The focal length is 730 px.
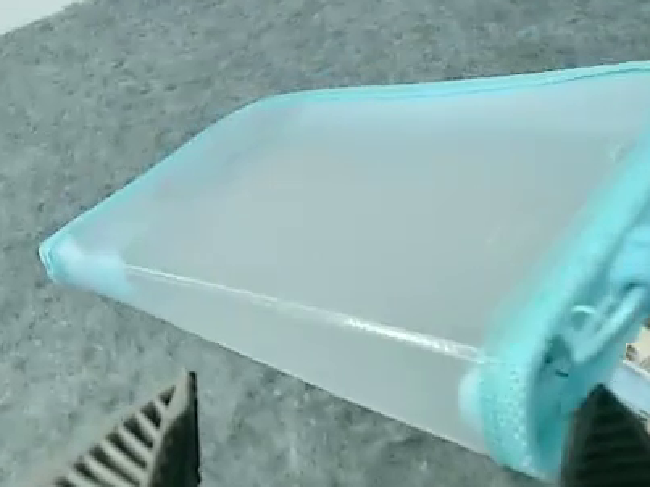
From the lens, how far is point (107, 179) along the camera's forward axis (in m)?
0.359

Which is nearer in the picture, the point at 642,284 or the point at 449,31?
the point at 642,284

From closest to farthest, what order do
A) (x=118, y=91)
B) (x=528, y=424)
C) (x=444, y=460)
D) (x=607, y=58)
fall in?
(x=528, y=424), (x=444, y=460), (x=607, y=58), (x=118, y=91)

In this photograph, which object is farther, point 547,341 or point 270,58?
point 270,58

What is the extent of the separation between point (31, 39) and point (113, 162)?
0.460 feet

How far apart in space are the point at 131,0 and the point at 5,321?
227mm

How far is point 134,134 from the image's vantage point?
1.229 ft

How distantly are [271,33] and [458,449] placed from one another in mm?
256

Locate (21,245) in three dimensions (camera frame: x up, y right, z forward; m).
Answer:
(-0.001, -0.147, 0.344)

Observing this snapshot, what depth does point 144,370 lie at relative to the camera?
0.285 m

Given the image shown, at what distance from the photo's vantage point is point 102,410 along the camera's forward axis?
0.278 m

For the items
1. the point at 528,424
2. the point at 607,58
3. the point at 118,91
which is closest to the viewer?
the point at 528,424

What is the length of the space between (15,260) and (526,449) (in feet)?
0.894

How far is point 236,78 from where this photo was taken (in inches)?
15.17

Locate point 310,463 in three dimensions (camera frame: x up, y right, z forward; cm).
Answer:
(-7.5, -0.5, 24.5)

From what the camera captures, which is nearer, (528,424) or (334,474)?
(528,424)

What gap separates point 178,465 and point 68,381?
0.666ft

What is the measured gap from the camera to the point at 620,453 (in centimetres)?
10.4

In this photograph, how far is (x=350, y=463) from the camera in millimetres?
242

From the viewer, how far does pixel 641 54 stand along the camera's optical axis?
0.320 m

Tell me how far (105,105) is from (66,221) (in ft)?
0.264

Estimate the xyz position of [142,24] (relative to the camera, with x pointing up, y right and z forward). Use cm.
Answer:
(13.0, -10.8, 43.1)

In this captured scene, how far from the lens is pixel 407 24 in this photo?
37.8 centimetres
